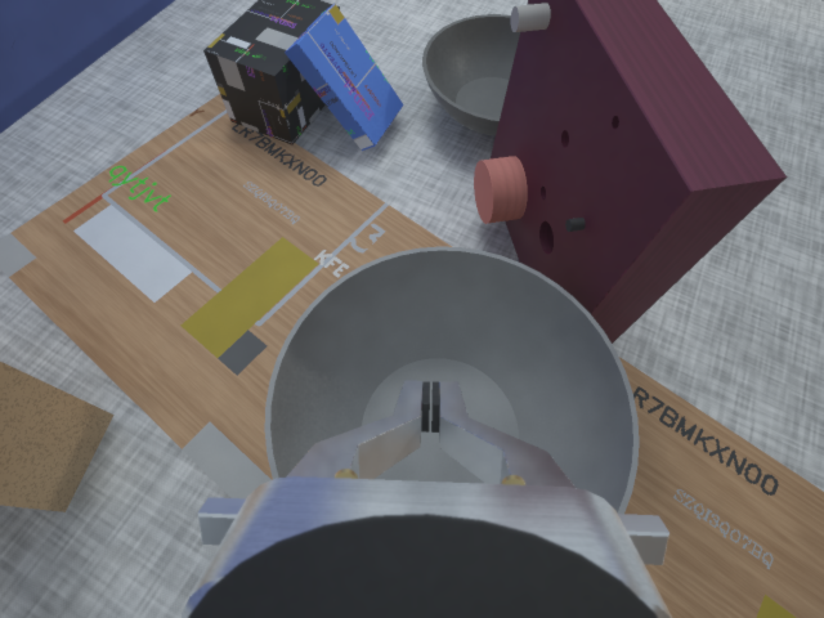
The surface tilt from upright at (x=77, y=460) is 0°.
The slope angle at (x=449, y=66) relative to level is 51°.
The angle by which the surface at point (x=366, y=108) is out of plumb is 40°.
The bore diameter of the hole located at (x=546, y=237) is 19 millimeters.
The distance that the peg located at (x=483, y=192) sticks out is 22 millimeters.
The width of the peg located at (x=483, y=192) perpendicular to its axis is 40 millimeters.
